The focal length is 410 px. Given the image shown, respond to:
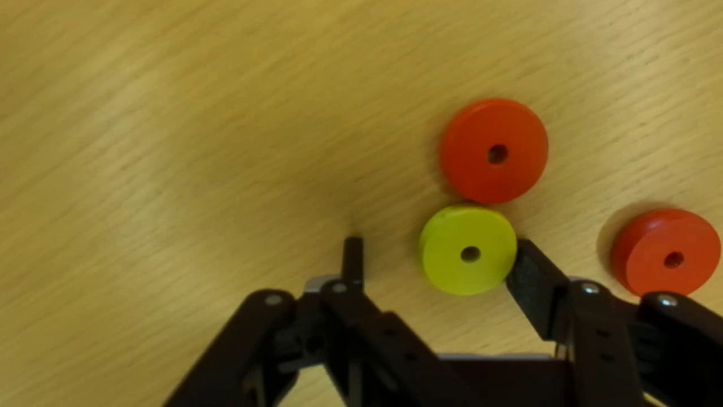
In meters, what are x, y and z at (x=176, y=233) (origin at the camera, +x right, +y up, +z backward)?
(-0.072, -0.011, -0.161)

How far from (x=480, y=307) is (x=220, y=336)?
115 mm

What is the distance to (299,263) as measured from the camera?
6.58 inches

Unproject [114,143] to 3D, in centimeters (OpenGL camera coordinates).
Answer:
(-8.8, 2.2, -14.8)

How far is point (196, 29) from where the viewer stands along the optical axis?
135mm

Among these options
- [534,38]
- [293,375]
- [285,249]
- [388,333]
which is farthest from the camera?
[285,249]

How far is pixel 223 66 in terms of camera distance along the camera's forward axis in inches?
5.47

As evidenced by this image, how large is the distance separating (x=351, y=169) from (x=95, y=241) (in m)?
0.104

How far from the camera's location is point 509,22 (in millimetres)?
136

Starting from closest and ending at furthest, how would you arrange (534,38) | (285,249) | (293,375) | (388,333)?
(388,333)
(293,375)
(534,38)
(285,249)

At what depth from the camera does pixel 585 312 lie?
4.14 inches

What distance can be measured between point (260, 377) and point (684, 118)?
16.5 cm

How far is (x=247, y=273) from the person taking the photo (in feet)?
0.552

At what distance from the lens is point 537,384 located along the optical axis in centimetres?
8.8

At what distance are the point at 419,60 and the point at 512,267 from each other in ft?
0.286

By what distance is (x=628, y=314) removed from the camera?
11.8 cm

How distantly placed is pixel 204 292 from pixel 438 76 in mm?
125

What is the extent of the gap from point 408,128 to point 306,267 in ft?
0.225

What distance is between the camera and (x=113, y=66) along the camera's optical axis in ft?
0.453

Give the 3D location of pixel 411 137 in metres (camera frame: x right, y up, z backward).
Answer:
(0.018, 0.025, -0.149)

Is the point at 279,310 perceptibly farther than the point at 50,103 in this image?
No

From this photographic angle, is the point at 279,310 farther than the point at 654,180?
No

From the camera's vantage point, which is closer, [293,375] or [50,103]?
[293,375]
